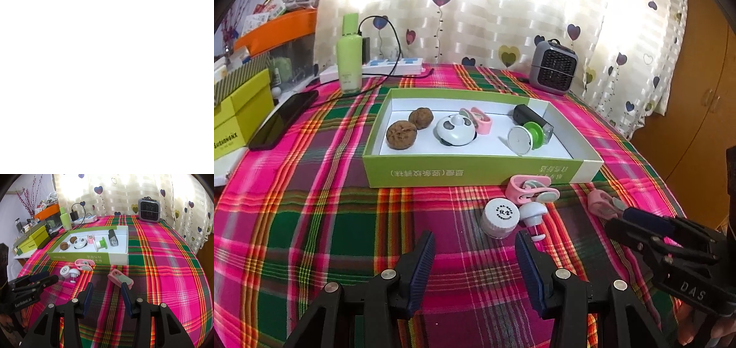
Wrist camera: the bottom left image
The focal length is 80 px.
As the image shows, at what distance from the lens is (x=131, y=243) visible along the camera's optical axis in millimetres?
233

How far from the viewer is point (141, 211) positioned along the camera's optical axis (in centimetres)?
32.6

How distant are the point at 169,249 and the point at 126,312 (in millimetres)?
215

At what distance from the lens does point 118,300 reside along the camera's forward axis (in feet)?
0.42

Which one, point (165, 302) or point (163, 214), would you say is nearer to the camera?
point (165, 302)

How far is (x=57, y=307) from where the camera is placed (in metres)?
0.07

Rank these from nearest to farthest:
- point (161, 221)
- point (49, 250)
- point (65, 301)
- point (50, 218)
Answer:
point (65, 301), point (49, 250), point (161, 221), point (50, 218)

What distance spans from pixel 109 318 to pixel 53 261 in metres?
0.24

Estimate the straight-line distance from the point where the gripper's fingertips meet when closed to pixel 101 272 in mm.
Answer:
51

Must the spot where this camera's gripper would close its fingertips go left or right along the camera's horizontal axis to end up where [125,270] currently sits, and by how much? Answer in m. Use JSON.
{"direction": "right", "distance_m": 0.038}

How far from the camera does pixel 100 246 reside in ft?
0.71

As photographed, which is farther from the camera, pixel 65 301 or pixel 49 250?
pixel 49 250

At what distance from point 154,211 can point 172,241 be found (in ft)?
0.63

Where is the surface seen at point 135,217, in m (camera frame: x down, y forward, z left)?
(-0.287, 0.428, -0.181)

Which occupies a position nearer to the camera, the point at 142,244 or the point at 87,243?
the point at 142,244

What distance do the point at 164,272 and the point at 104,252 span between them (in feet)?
0.45

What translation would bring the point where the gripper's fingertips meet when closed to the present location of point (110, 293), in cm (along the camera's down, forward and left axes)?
(1.6, 1.1, -0.6)

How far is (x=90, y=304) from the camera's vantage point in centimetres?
13.0

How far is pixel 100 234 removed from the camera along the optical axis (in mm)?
289

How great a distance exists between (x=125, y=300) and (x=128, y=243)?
0.612ft

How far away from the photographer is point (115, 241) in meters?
0.22

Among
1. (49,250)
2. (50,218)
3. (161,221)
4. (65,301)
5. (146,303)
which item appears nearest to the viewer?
(146,303)

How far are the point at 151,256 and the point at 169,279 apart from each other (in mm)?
75

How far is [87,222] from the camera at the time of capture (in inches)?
17.80

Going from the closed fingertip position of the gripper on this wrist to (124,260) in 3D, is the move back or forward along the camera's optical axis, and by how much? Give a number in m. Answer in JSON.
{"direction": "forward", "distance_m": 0.039}

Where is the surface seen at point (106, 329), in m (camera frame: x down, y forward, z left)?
(0.100, 0.096, -0.001)

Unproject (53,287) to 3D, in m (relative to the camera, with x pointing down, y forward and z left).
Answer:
(0.057, 0.164, 0.128)
